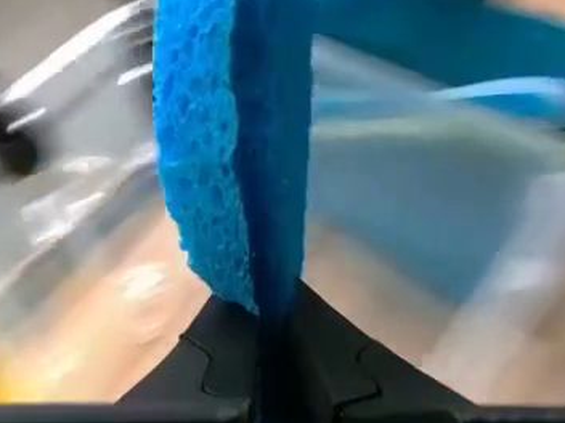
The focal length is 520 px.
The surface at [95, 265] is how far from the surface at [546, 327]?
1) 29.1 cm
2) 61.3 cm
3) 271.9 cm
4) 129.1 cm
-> 1
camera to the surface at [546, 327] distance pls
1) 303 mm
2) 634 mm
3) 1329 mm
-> 1
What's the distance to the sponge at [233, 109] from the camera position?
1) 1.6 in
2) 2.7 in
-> 2
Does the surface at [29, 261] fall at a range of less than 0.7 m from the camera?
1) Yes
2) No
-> 1
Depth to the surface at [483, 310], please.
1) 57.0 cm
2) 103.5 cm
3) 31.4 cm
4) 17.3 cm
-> 3
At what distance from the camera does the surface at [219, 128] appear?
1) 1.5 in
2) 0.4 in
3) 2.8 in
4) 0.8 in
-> 3
